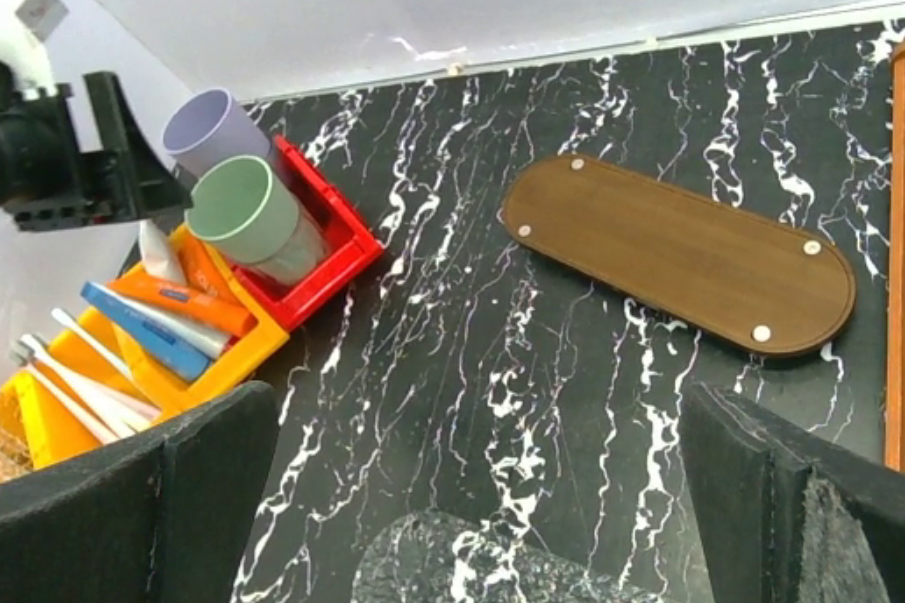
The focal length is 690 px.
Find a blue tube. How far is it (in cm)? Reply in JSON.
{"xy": [156, 340], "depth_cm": 63.5}
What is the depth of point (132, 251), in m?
0.870
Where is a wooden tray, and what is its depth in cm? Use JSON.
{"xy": [756, 283], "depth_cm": 49.4}
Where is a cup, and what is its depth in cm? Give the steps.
Pixel: (246, 214)
Opposite edges: (206, 174), (306, 274)
Apparent size = sqrt((306 - 206)**2 + (274 - 174)**2) = 141 px
Physical size ~ 12.3 cm
Distance from the camera = focal length * physical size / apparent size = 690 * 12.3 / 141 = 60.2 cm
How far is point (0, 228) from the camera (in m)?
0.763
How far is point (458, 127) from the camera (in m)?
0.737
